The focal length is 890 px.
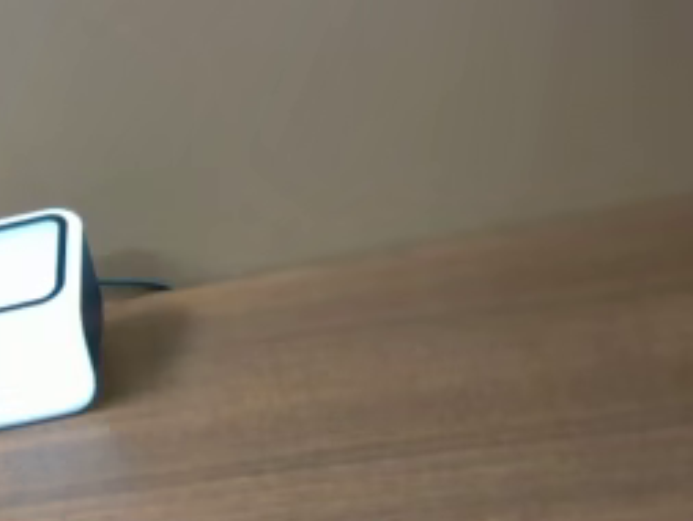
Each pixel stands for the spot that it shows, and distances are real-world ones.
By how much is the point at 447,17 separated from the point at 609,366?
0.242 m

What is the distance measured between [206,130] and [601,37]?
0.836 feet

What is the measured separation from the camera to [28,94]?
57.0 cm

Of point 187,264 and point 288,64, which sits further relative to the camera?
point 187,264

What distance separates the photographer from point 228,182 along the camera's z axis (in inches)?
23.85

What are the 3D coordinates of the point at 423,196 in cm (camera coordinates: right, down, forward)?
(5.0, -4.3, 61.9)

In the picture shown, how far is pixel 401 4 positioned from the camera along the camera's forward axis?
56.5 centimetres

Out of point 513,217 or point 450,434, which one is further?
point 513,217

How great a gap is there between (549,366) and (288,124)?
236mm

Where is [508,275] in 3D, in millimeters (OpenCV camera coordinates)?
(98, 10, 565)

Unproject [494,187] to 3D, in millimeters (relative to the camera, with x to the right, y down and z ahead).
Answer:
(98, -48, 620)

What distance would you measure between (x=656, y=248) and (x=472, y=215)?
0.120 metres

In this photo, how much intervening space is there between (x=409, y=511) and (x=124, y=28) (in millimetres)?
352

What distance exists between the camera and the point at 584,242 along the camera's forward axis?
0.592 metres

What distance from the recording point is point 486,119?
0.601 metres

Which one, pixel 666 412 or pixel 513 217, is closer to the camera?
pixel 666 412

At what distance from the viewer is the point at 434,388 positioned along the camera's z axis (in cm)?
46.4

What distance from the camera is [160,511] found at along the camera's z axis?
403 millimetres

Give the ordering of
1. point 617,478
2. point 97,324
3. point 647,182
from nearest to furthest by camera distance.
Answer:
point 617,478 < point 97,324 < point 647,182

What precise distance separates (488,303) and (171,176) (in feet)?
0.746

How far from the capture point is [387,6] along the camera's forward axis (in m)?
0.565

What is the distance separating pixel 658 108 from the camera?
1.988 feet

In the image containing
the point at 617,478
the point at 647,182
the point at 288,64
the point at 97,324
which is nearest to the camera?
the point at 617,478
